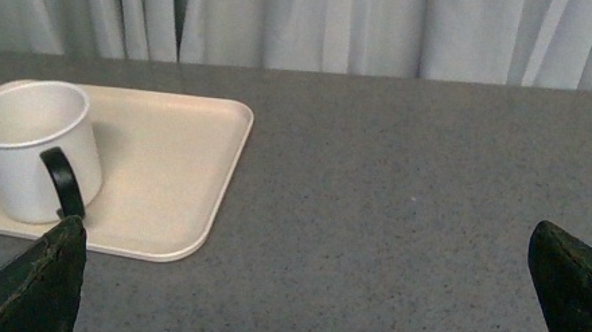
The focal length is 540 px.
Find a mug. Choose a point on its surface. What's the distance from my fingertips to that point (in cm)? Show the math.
Where the fingertips would meet: pixel (306, 235), depth ≈ 10.0 cm
Mug: pixel (31, 188), depth ≈ 41.9 cm
Forward = object depth − fingertip depth = 41.9 − 10.0 = 31.9 cm
Right of the fingertips ≈ -19.1 cm
Down from the fingertips ≈ 3.5 cm
Straight-line distance = √(forward² + right² + down²) = √(31.9² + (-19.1)² + 3.5²) = 37.3 cm
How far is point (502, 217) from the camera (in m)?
0.45
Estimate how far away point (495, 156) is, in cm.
52.2
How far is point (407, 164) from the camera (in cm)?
51.4
